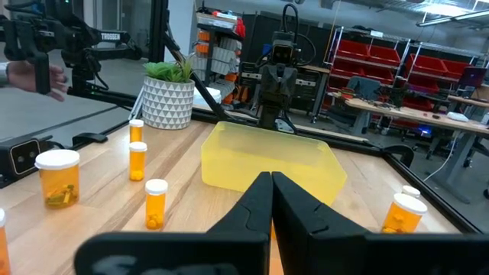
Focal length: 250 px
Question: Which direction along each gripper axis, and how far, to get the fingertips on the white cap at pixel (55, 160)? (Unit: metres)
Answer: 0.247 left, then 0.075 down, then 0.179 forward

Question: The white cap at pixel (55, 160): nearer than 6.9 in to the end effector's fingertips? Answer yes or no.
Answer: No

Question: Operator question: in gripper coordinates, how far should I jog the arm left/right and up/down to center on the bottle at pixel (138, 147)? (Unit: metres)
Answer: 0.179 left, then 0.093 down

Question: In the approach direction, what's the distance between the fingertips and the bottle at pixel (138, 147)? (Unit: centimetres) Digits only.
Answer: 26.2

